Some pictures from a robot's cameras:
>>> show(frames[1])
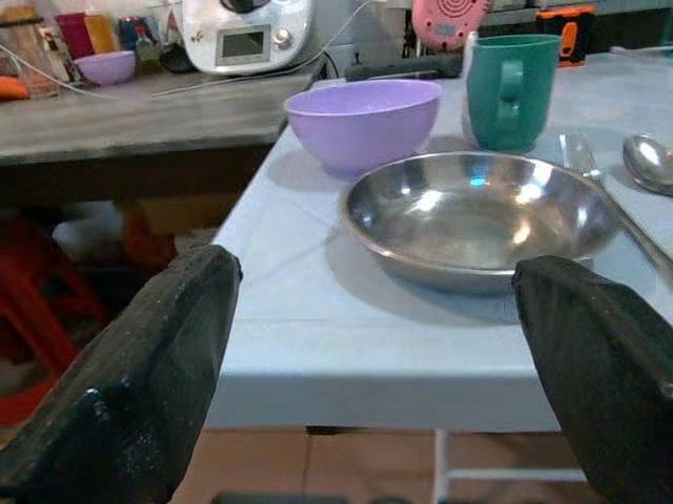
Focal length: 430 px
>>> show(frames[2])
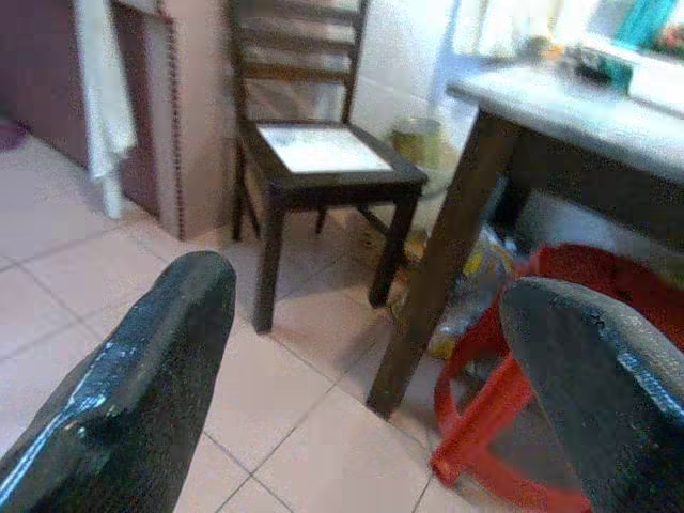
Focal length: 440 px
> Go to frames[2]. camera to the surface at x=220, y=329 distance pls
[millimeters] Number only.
92
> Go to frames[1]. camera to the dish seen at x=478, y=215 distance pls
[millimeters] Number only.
283
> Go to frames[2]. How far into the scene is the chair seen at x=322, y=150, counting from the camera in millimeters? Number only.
1007
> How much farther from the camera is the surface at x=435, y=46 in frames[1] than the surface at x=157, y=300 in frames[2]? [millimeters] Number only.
676
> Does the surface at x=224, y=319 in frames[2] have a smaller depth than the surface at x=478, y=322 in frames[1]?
Yes
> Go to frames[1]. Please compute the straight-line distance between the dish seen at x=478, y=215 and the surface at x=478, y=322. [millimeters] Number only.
101
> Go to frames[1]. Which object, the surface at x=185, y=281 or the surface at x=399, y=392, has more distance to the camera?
surface at x=399, y=392
